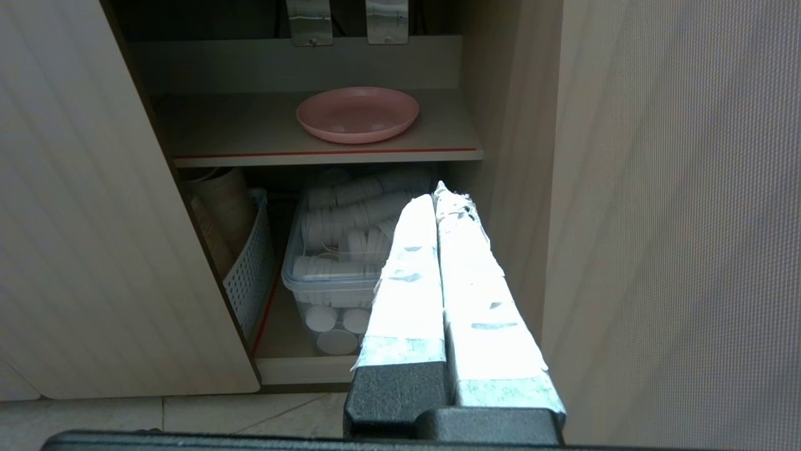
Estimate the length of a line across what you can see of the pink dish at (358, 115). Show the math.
Physical span: about 19.5 cm
Edge pixels: (296, 115), (417, 115)
Span in the image = 417 - 296 = 121 px
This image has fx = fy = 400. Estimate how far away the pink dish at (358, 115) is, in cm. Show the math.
Depth = focal length * physical span / span in the image = 400 * 19.5 / 121 = 64.5 cm
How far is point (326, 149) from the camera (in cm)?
60.6
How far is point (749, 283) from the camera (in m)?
0.189
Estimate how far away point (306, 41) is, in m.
0.742
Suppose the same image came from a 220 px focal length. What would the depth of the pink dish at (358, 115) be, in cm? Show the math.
Depth = focal length * physical span / span in the image = 220 * 19.5 / 121 = 35.5 cm
